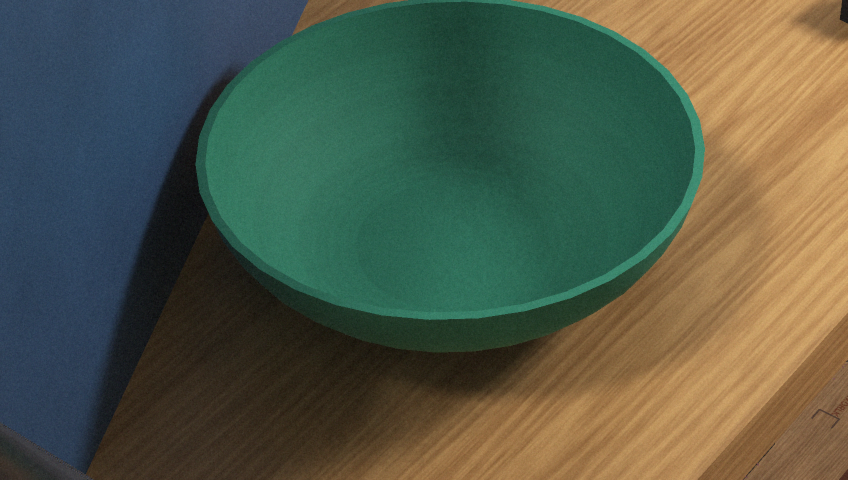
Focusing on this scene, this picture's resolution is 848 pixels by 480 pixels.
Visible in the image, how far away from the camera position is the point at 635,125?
63.6 cm

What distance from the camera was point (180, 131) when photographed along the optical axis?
612mm

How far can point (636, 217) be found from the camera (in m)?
0.617

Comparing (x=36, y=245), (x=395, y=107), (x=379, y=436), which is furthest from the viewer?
(x=395, y=107)

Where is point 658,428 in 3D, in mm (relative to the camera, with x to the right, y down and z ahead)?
(70, 56, 571)

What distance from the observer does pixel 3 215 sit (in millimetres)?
484

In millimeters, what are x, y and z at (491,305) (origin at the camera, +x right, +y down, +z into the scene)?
(21, 21, 607)

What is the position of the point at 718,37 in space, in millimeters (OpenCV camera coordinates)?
(109, -75, 715)

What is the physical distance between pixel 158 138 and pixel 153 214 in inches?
0.94

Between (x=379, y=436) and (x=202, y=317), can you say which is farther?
(x=202, y=317)

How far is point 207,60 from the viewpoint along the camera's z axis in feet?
2.065

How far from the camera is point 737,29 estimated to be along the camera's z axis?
2.357 feet

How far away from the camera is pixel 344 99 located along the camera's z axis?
25.92 inches

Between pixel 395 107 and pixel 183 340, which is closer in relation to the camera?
pixel 183 340

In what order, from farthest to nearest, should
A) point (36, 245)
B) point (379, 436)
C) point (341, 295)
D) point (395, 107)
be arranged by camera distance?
point (395, 107)
point (341, 295)
point (379, 436)
point (36, 245)

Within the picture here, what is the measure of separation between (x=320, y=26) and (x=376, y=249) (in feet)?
0.264

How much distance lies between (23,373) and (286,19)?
0.243m

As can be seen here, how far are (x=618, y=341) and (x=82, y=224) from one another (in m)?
0.171

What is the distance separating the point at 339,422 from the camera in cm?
57.8

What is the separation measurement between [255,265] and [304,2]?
0.201 m

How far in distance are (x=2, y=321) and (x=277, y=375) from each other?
0.121 metres

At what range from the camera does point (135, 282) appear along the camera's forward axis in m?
0.588
